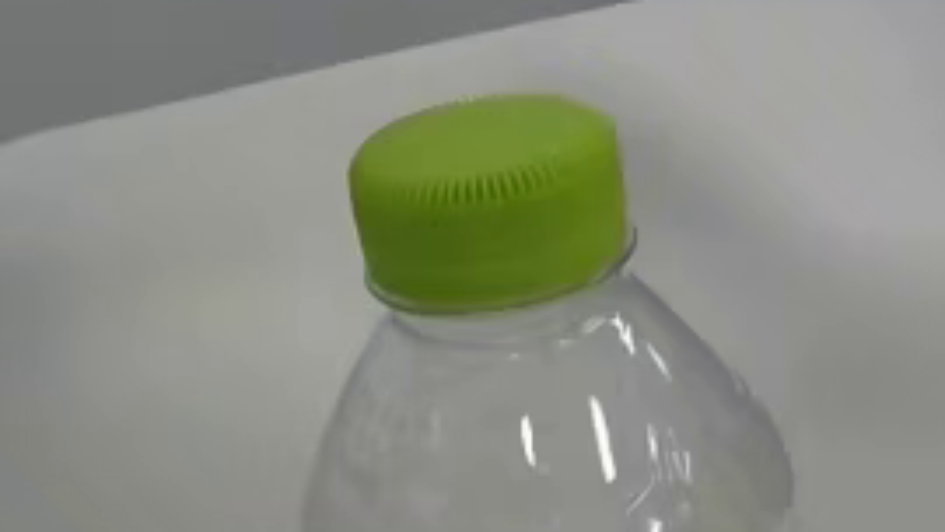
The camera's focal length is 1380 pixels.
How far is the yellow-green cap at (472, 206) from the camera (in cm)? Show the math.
True span ≈ 2.9 cm
Edge pixels: (359, 225), (622, 181)
Span in pixels = √((622 − 359)² + (225 − 181)²) = 267 px
Distance from the camera = focal length × true span / span in pixels = 1380 × 2.9 / 267 = 15.0 cm
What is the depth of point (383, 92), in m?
0.840
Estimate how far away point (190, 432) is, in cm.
52.0
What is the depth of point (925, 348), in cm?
50.6
